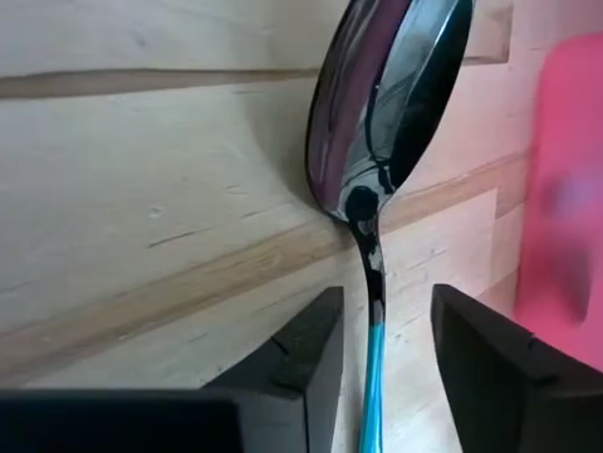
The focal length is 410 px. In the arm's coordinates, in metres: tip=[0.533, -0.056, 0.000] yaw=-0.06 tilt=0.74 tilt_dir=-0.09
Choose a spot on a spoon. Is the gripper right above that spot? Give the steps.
Spoon: at (393, 58)
Spot straight below the gripper: (382, 298)
Error right in the picture ≈ -0.013 m (measured parallel to the ground, though from here the point appears right of the landing spot)
Error up in the picture ≈ 0.059 m
Picture right, in the arm's axes = (cos(yaw), sin(yaw)) = (cos(-0.06), sin(-0.06)) = (0.998, -0.060)
Picture up, in the arm's axes = (-sin(yaw), cos(yaw)) = (0.060, 0.998)
Move = error right × picture right + error up × picture up = -0.013 × (0.998, -0.060) + 0.059 × (0.060, 0.998) = (-0.009, 0.060) m
Goal = tip + move = (0.533, -0.056) + (-0.009, 0.060) = (0.524, 0.004) m
Distance to move = √((-0.009)² + 0.060²) = 0.061 m
Lined up (within 0.02 m)? 0.061 ≥ 0.02, so no
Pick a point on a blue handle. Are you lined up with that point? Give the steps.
Blue handle: at (374, 383)
Spot straight below the gripper: (382, 298)
Error right in the picture ≈ -0.003 m
Error up in the picture ≈ -0.027 m
Picture right, in the arm's axes = (cos(yaw), sin(yaw)) = (cos(-0.06), sin(-0.06)) = (0.998, -0.060)
Picture up, in the arm's axes = (-sin(yaw), cos(yaw)) = (0.060, 0.998)
Move = error right × picture right + error up × picture up = -0.003 × (0.998, -0.060) + (-0.027) × (0.060, 0.998) = (-0.005, -0.027) m
Goal = tip + move = (0.533, -0.056) + (-0.005, -0.027) = (0.528, -0.083) m
Distance to move = √((-0.005)² + (-0.027)²) = 0.027 m
Lined up (within 0.02 m)? 0.027 ≥ 0.02, so no
